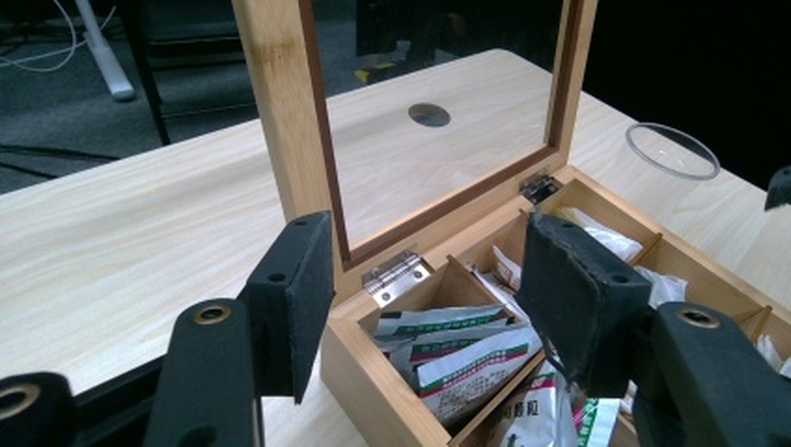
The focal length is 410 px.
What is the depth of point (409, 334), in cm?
19.3
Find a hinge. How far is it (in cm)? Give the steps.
Location: (402, 272)
Endpoints: (386, 261), (405, 291)
Size in the image = sqrt((405 - 386)^2 + (291 - 261)^2) = 36 px
Physical size: about 1.9 cm
Distance from the camera = focal length * physical size / size in the image = 410 * 1.9 / 36 = 21.6 cm
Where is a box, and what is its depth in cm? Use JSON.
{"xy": [459, 107], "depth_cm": 21.9}
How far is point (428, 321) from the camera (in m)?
0.191
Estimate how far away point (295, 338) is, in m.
0.074
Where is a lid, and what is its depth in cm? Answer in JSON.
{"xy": [407, 153], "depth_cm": 20.5}
